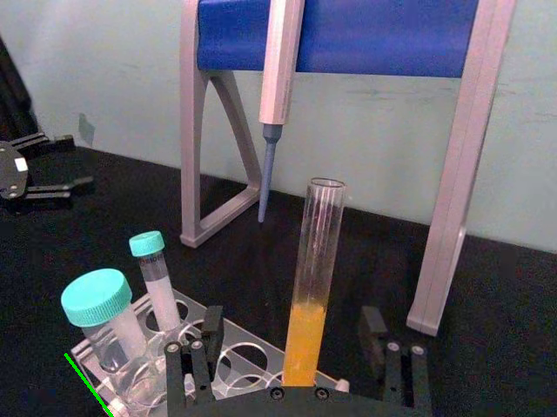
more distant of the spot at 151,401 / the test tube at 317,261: the spot at 151,401
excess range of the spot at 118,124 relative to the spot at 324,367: 42.3 centimetres
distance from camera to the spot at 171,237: 45.4 centimetres
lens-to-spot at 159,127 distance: 64.0 centimetres
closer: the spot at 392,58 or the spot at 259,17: the spot at 392,58
